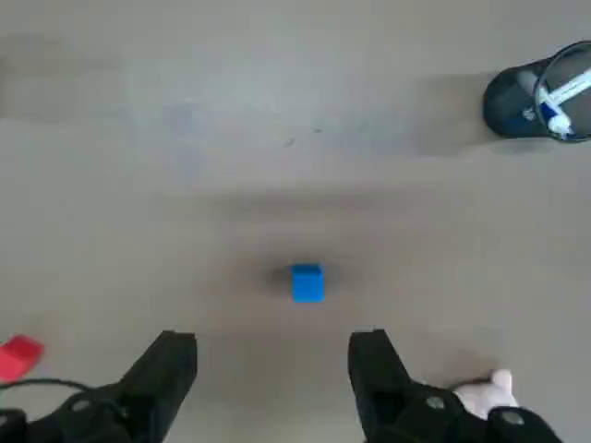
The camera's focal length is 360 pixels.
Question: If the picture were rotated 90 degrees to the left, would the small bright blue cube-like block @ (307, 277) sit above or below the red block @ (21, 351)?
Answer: above

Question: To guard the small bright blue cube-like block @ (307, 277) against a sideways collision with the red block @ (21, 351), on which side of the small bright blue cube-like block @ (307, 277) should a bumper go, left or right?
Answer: left

